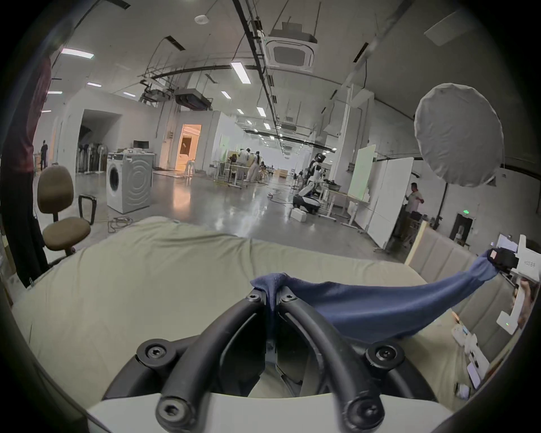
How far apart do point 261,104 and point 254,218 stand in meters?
6.255

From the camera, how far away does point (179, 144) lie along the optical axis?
609.6cm

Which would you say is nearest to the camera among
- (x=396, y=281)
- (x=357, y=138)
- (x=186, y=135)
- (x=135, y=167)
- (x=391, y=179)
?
(x=396, y=281)

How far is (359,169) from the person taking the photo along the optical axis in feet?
12.513

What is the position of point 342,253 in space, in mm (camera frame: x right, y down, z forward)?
(1032, 520, 2130)

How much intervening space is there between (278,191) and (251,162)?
5.980 feet

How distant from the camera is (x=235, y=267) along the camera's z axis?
64.4 centimetres

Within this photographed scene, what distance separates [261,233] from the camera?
225.1 centimetres

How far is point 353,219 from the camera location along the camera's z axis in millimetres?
4178

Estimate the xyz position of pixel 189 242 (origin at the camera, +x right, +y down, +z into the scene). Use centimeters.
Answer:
(-40.9, 12.5, 73.6)

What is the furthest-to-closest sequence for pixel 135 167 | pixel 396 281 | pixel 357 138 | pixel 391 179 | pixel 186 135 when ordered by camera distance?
pixel 186 135 → pixel 357 138 → pixel 391 179 → pixel 135 167 → pixel 396 281

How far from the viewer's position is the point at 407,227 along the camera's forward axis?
3415 mm

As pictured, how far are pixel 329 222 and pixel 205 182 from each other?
160.47 inches

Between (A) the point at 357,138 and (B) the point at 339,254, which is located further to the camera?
(A) the point at 357,138

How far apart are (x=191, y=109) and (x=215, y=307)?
26.827ft

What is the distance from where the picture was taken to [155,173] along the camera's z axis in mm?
5036

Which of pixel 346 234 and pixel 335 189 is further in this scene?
pixel 335 189

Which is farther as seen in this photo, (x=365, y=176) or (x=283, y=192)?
(x=283, y=192)

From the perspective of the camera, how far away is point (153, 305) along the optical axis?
1.138 feet

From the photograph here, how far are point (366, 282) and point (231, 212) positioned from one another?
2.557 meters

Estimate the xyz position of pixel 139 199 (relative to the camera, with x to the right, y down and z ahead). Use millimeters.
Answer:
(-1946, -268, 1863)

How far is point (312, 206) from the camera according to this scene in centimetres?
389.4

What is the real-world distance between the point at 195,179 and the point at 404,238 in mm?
7046
